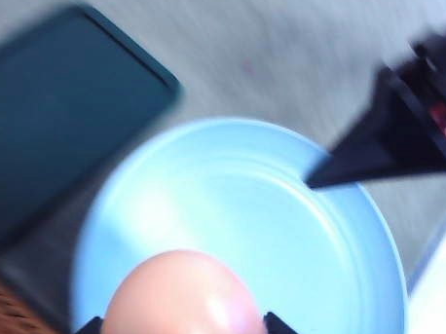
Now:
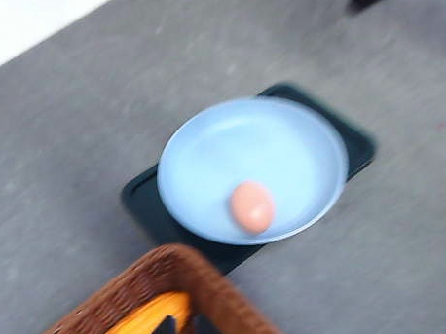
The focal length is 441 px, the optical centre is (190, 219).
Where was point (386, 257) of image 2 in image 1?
hidden
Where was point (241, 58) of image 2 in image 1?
out of view
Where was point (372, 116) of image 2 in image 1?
[176, 46]
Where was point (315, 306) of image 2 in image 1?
hidden
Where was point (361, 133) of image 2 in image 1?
[164, 67]
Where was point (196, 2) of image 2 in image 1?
out of view
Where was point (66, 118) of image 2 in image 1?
out of view
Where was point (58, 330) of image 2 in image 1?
out of view
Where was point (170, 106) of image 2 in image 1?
out of view
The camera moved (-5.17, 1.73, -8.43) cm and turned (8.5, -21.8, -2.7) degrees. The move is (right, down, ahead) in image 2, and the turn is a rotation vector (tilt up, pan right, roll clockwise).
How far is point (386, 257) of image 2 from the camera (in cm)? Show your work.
Same point in image 1: hidden, so can't triangulate
Depth by eye ≈ 44.7 cm
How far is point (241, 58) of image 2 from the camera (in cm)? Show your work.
Same point in image 1: out of view, so can't triangulate
Depth by eye ≈ 63.3 cm
